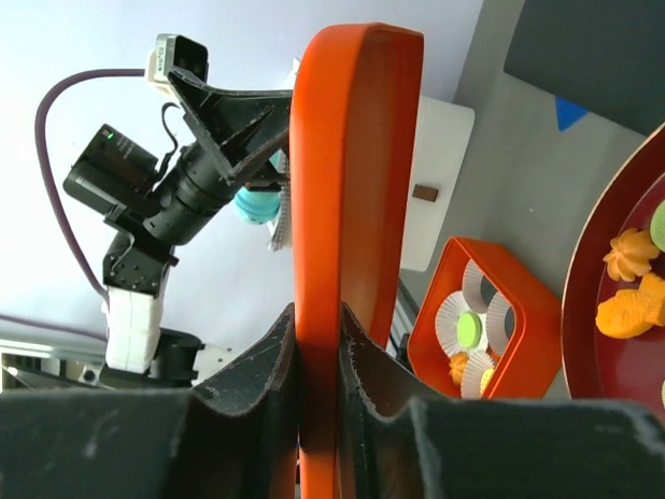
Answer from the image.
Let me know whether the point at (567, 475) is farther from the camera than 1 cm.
yes
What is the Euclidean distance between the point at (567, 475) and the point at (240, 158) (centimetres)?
I'd say 30.0 cm.
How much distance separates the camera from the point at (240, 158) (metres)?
Maybe 0.306 m.
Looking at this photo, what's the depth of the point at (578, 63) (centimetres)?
It's roughly 41.6 cm from the lens.
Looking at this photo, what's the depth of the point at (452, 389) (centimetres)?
The camera is 52.8 cm from the point at (452, 389).
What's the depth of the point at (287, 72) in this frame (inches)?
About 29.9 in from the camera.
